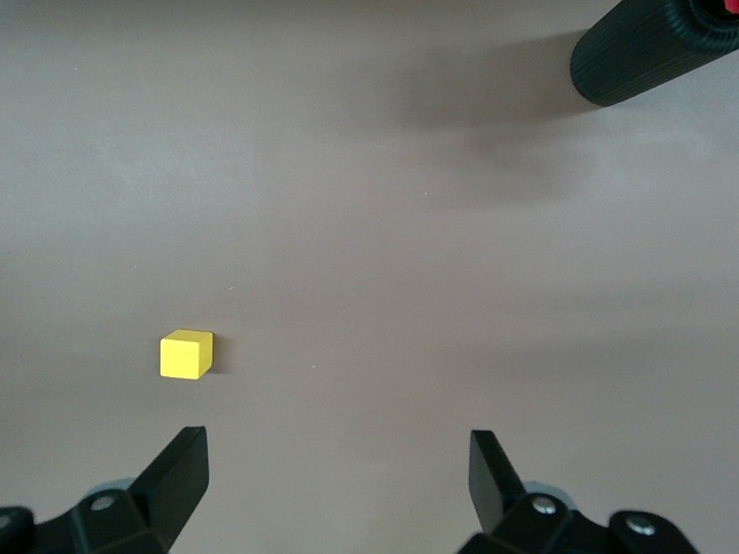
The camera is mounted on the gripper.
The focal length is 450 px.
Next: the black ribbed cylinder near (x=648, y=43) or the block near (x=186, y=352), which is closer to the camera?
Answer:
The black ribbed cylinder is nearer.
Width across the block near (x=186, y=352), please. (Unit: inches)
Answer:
Probably around 2.4 inches.
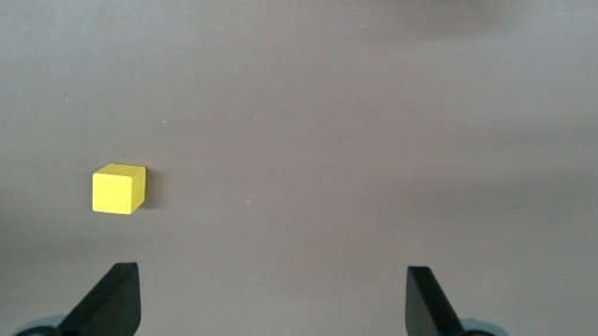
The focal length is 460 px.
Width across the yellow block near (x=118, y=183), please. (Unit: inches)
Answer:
Probably around 2.5 inches.
